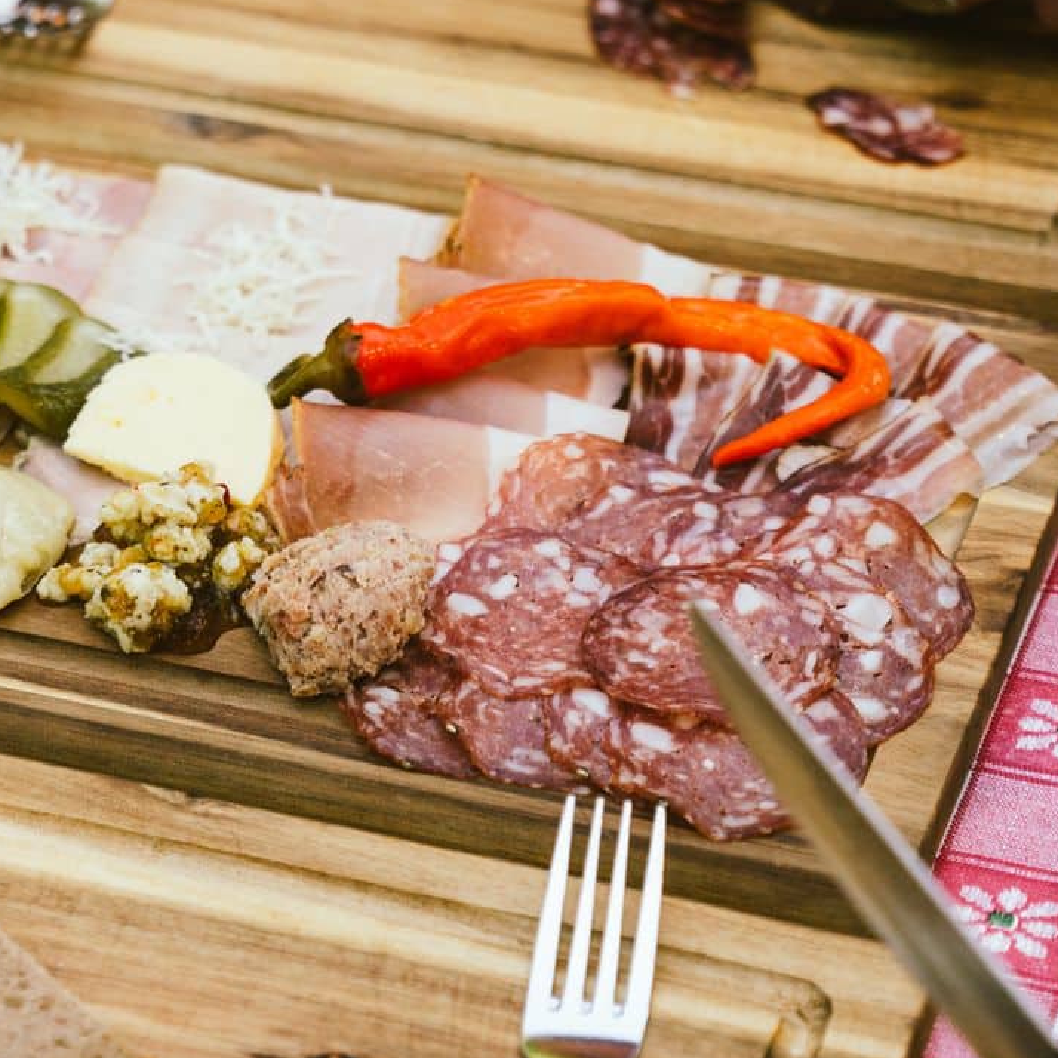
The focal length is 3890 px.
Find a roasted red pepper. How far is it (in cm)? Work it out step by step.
Location: (593, 323)
Opposite edges: (295, 360), (883, 360)
Size in the image = 883 - 295 = 588 px
Physical size ~ 15.1 cm
Distance = focal length * physical size / size in the image = 3890 * 15.1 / 588 = 99.9 cm
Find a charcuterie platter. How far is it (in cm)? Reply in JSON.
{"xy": [317, 485], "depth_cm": 96.5}
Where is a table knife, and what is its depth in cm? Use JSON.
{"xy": [953, 960], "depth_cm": 75.0}
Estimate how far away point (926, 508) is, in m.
0.971
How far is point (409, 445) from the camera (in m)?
0.973
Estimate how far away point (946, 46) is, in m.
1.139
